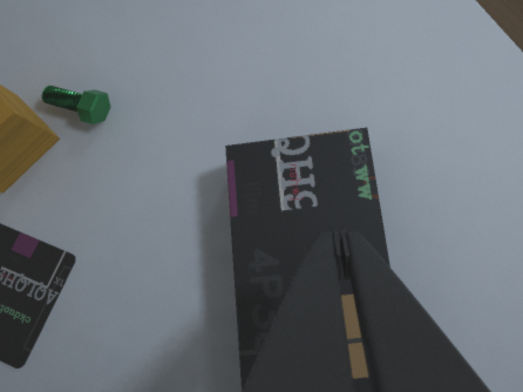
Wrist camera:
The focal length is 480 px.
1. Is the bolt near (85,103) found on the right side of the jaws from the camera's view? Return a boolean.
false
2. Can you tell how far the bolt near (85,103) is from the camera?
About 0.239 meters from the camera.
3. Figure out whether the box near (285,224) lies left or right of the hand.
Easy: left.
